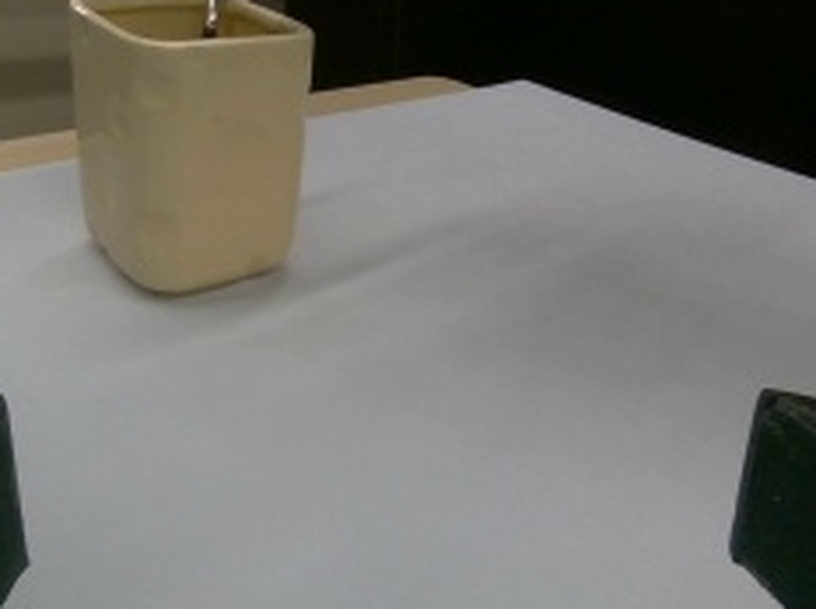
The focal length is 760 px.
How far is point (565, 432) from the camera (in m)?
0.288
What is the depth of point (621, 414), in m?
0.299
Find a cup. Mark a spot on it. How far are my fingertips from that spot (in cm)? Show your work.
Where the fingertips would meet: pixel (367, 421), depth ≈ 11.4 cm
Cup: pixel (190, 99), depth ≈ 28.1 cm
Ahead = object depth - fingertip depth = 28.1 - 11.4 = 16.7 cm
Right of the fingertips ≈ -5.1 cm
Down from the fingertips ≈ -10.8 cm
Straight-line distance = √(ahead² + right² + down²) = √(16.7² + (-5.1)² + (-10.8)²) = 20.5 cm
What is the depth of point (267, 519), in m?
0.238
